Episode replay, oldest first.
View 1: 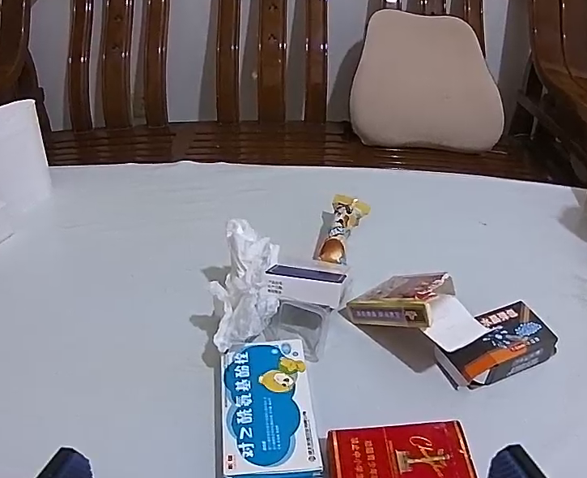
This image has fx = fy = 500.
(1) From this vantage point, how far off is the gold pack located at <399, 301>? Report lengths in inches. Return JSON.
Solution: {"estimate_in": 14.2}
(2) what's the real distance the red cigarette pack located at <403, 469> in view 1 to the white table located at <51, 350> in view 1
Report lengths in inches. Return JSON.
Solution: {"estimate_in": 11.7}
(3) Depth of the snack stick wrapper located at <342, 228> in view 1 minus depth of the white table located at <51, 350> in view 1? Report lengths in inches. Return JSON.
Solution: {"estimate_in": 3.8}
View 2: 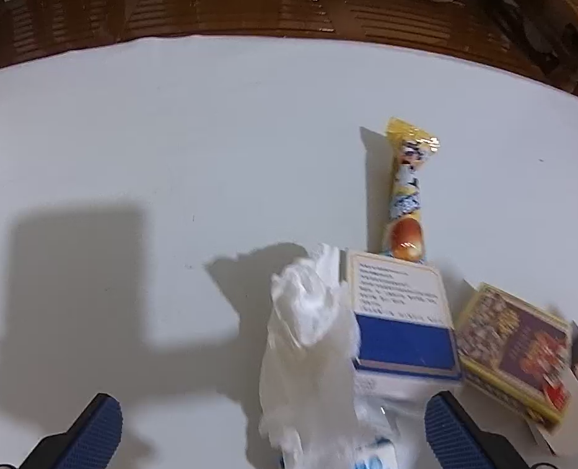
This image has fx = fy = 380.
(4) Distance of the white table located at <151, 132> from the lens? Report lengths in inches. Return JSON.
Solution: {"estimate_in": 10.5}
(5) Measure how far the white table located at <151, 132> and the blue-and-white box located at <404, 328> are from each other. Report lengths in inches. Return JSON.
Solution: {"estimate_in": 8.7}
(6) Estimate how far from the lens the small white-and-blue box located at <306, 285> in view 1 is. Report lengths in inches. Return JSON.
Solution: {"estimate_in": 14.6}
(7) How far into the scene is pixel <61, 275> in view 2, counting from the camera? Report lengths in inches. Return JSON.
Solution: {"estimate_in": 8.4}
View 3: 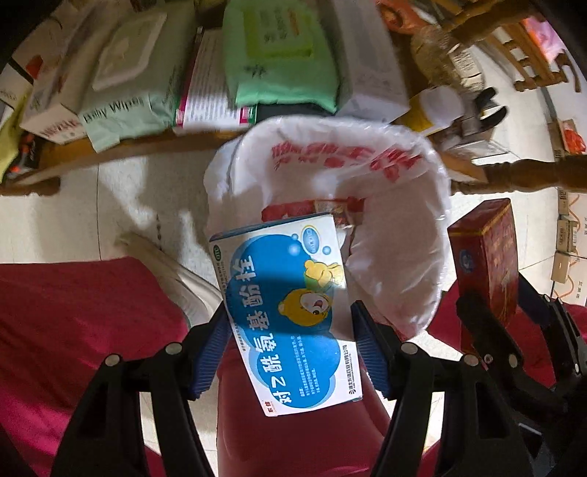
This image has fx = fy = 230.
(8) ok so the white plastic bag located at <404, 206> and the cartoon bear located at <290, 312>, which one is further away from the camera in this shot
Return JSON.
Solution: {"estimate": "white plastic bag"}
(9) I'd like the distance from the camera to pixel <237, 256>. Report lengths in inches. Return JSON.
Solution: {"estimate_in": 4.0}
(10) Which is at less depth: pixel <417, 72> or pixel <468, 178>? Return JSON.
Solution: {"estimate": "pixel <417, 72>"}
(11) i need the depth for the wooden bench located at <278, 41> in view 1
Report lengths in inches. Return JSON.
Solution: {"estimate_in": 53.1}
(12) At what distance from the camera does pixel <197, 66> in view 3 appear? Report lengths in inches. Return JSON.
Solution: {"estimate_in": 6.6}
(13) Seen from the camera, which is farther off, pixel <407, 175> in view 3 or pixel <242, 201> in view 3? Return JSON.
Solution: {"estimate": "pixel <407, 175> in view 3"}
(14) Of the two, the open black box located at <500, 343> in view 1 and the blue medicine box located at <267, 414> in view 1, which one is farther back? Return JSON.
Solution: {"estimate": "open black box"}
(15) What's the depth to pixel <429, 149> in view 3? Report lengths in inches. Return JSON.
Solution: {"estimate_in": 7.5}
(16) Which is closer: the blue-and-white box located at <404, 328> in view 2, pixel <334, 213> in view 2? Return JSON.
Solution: {"estimate": "blue-and-white box located at <404, 328> in view 2"}
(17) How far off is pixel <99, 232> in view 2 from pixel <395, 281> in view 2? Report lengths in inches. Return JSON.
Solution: {"estimate_in": 7.4}
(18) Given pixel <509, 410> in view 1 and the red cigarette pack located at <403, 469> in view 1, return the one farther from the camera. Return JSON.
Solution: {"estimate": "pixel <509, 410> in view 1"}
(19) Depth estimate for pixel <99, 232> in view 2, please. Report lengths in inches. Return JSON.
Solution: {"estimate_in": 9.0}
